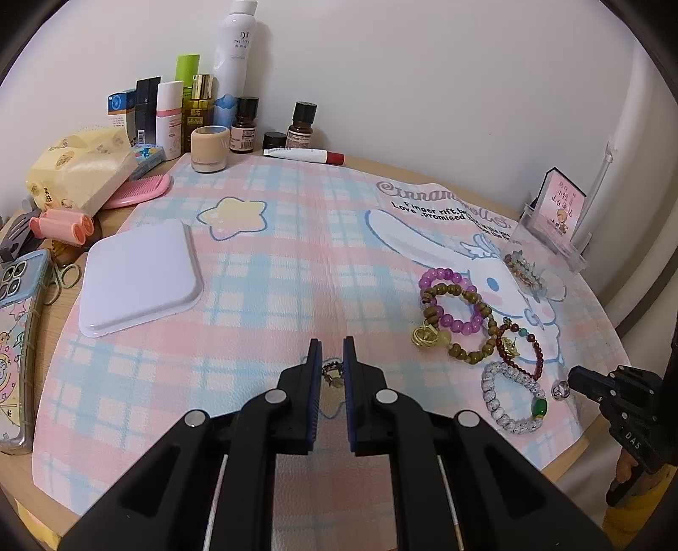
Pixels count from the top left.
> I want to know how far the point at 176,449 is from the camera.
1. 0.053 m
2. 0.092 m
1.
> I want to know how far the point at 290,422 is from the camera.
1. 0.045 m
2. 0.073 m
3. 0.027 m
2.
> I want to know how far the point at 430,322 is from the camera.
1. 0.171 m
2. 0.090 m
1.
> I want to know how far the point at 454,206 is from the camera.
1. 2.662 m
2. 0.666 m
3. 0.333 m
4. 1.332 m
3.
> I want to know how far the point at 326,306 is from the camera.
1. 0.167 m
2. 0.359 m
1.
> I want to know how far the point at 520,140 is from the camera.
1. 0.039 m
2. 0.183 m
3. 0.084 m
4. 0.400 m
4.
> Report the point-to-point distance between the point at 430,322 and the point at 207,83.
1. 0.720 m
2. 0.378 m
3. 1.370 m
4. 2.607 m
2.
